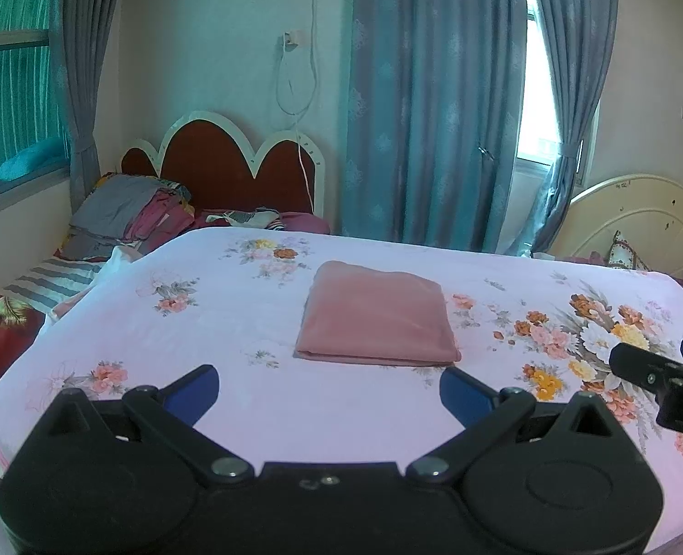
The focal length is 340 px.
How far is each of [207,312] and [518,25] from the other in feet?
5.691

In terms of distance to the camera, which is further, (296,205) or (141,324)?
(296,205)

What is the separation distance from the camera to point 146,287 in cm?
66.5

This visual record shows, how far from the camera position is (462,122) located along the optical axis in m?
1.418

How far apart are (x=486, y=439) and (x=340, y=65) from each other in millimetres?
1770

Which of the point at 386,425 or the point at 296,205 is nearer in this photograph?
the point at 386,425

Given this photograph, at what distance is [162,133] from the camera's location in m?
1.741

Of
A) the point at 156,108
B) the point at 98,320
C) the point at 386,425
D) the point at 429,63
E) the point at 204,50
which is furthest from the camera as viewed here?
the point at 156,108

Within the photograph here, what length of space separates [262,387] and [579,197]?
1810 mm

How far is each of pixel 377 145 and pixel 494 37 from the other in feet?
2.701

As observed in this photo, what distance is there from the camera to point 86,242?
148.5cm

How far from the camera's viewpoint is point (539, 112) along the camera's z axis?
1342 millimetres

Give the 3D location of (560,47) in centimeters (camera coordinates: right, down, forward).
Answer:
(108.2, -113.9, 112.1)

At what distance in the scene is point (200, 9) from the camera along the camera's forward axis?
1364 mm

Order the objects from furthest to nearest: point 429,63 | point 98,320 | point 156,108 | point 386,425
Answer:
1. point 156,108
2. point 429,63
3. point 98,320
4. point 386,425

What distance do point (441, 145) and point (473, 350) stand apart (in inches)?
48.42

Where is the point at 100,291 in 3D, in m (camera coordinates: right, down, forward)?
(-0.547, 0.028, 0.635)

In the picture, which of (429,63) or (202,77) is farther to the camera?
(202,77)

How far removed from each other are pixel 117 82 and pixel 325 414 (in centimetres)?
237.6

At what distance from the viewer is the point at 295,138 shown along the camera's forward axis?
1.620 meters

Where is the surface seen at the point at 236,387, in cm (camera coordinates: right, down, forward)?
(-15.1, 15.8, 45.8)

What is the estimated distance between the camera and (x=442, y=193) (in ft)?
5.207

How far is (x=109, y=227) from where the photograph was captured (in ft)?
4.760
